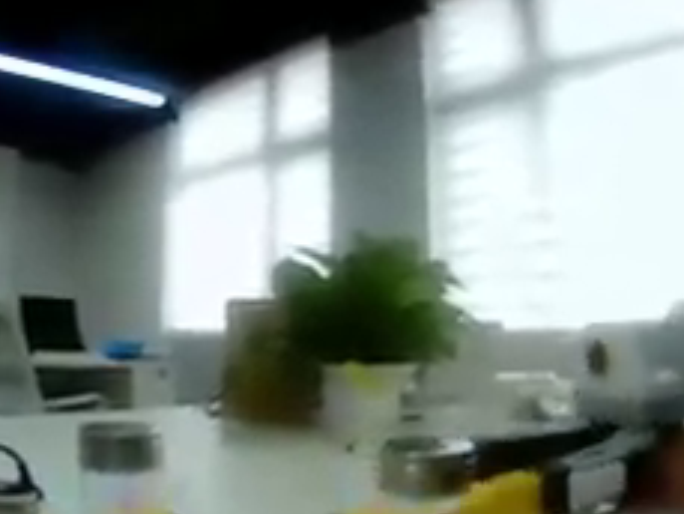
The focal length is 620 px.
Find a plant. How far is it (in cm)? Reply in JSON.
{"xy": [374, 303], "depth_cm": 108.7}
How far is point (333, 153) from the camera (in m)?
3.502
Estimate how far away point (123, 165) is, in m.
5.377
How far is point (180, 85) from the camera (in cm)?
472.2
